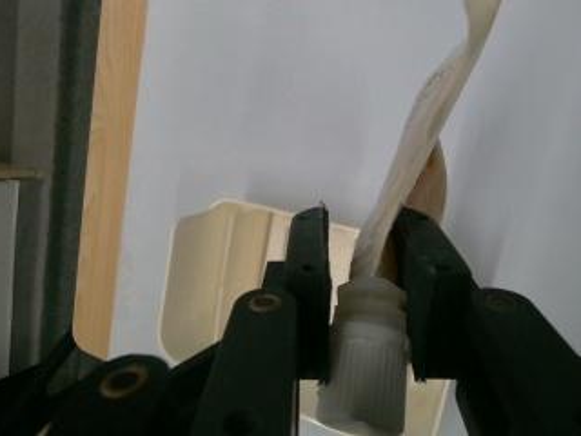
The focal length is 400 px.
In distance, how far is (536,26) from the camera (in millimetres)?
282

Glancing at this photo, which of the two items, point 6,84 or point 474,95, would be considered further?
point 6,84

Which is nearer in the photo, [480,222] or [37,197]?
[480,222]

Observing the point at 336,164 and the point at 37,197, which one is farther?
the point at 37,197

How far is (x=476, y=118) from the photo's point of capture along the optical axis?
306mm

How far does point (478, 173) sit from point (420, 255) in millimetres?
262

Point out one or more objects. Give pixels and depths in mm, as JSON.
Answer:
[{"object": "cream plastic divided tray", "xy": [224, 253], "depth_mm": 340}]

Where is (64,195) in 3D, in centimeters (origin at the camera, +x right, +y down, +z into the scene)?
(-73.4, -7.4, 133.4)

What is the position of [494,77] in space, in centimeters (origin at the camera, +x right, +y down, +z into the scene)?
(16.0, -11.0, 29.7)

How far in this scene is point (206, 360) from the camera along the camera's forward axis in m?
0.072

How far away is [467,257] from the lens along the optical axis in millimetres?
321

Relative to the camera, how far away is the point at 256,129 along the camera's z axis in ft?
1.261

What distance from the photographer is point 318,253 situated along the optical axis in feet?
0.288

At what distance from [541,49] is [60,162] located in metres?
1.397

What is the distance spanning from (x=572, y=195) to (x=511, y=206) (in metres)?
0.044

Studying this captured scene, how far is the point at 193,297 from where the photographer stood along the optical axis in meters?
0.360

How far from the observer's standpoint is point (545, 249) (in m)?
0.297

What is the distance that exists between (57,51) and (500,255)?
4.669 feet
